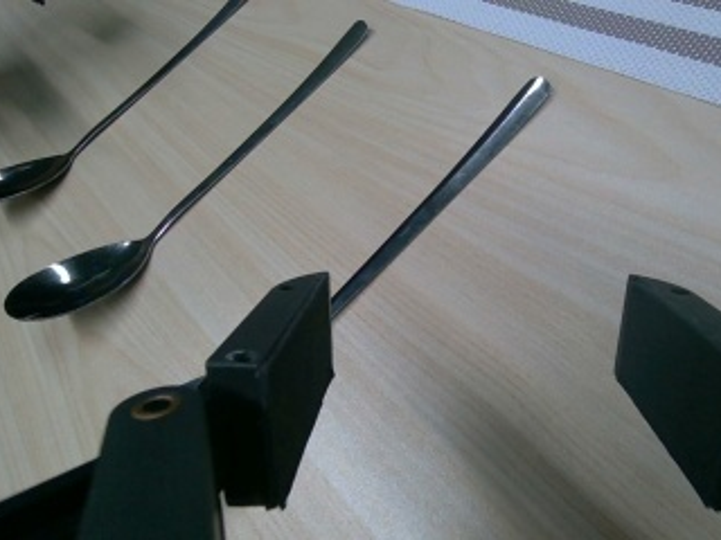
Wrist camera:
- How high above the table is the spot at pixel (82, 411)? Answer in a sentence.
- It's 0.0 centimetres up.
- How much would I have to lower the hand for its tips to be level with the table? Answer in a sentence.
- The drop is 3.0 centimetres.
